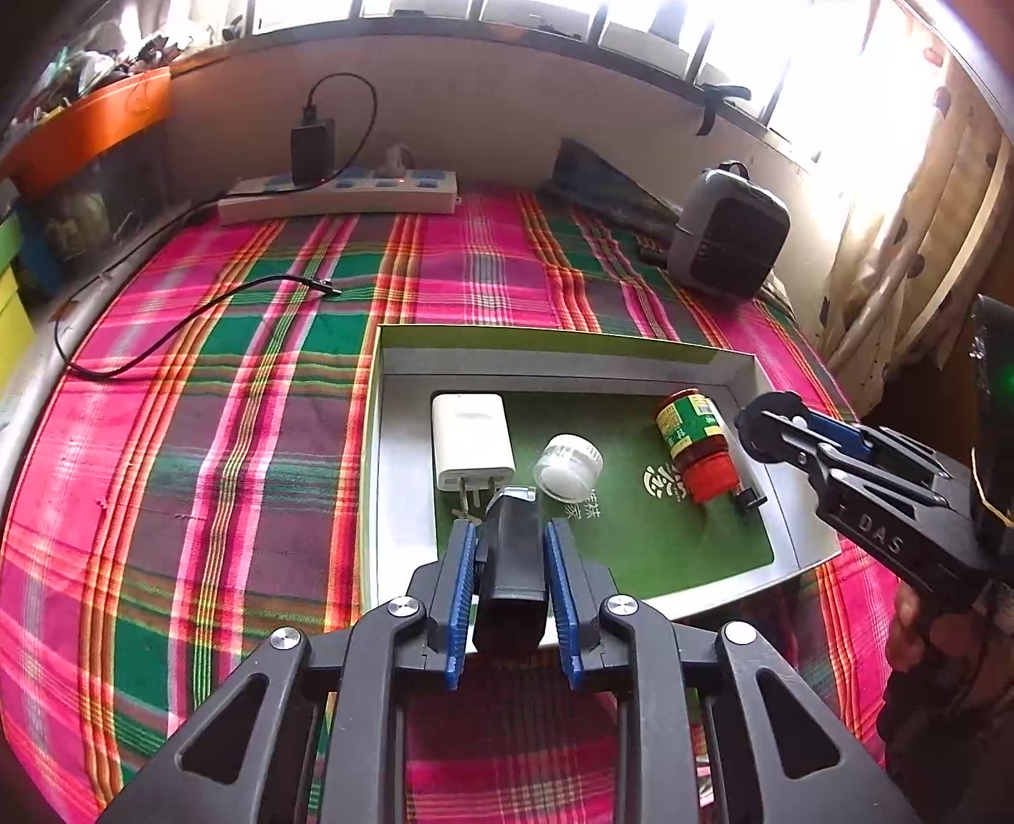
Which way across the photo must the plaid cloth at (222,444) be dragged so that it reaches the green-lined tray at (793,539)? Answer right or left. -> Right
The red-capped bottle at (694,444) stays put; if you carried the plaid cloth at (222,444) there, would you move it right or left across the image? -> Right
To put the white charger at (469,438) where the green-lined tray at (793,539) is, should it go right or left in the photo? -> Right
What displacement of the red-capped bottle at (694,444), in camera-frame left/right, up/down and forward/back, would make it coincide with the small white jar at (568,466)? -> 69mm to the left, 8mm down and 19mm back
